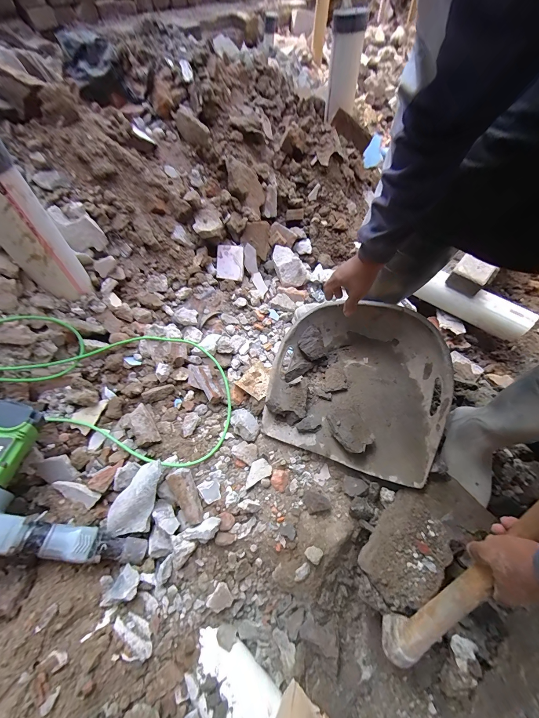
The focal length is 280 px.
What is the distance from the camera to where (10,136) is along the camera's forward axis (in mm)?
693

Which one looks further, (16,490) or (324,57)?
(324,57)

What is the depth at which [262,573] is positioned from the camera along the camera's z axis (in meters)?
0.58

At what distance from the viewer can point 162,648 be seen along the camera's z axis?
500 millimetres

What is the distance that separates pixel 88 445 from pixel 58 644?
0.34m

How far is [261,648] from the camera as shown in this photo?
557mm

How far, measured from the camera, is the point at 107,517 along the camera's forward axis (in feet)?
1.83

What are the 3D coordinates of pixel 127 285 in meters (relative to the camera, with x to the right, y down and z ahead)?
(-0.412, -0.213, 0.806)

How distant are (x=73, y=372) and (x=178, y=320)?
0.29 metres

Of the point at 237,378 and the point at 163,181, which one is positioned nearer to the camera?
the point at 237,378

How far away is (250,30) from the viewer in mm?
1613

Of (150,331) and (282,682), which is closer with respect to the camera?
(282,682)

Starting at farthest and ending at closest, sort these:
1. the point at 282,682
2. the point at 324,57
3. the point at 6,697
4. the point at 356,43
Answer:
the point at 324,57 → the point at 356,43 → the point at 282,682 → the point at 6,697

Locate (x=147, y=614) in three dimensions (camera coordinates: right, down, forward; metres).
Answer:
(-0.224, 0.470, 0.513)

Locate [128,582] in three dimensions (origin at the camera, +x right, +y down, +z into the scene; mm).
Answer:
(-258, 410, 510)

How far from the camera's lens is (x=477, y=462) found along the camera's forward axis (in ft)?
1.93

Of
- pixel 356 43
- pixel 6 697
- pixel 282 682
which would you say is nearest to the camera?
pixel 6 697

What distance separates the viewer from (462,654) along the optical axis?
0.49 m

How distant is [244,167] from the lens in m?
0.94

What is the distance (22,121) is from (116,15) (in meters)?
1.19

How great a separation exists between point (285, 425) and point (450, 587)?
0.39m

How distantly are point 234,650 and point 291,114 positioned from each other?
65.66 inches

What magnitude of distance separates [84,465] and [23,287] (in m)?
0.43
